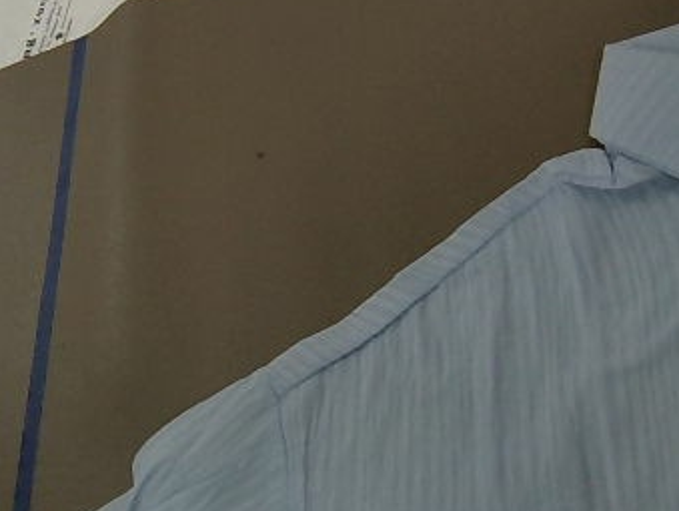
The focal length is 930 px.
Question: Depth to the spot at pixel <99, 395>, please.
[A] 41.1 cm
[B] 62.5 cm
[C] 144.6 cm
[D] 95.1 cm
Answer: [A]

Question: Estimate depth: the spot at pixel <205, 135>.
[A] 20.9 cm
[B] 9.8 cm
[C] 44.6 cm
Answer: [C]

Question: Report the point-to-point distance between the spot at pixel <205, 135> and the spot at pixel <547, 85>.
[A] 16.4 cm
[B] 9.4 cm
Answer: [A]

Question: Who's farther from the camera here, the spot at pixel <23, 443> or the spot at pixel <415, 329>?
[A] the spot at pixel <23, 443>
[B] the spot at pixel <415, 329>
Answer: [A]

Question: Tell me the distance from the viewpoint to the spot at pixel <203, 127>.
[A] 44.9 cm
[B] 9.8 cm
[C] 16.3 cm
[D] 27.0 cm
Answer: [A]

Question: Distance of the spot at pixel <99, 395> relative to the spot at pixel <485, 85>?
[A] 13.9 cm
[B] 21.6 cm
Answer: [B]

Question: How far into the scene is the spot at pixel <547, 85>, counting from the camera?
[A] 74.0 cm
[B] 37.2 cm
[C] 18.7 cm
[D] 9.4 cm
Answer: [B]

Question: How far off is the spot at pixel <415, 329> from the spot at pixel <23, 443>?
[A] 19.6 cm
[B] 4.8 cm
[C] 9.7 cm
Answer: [A]

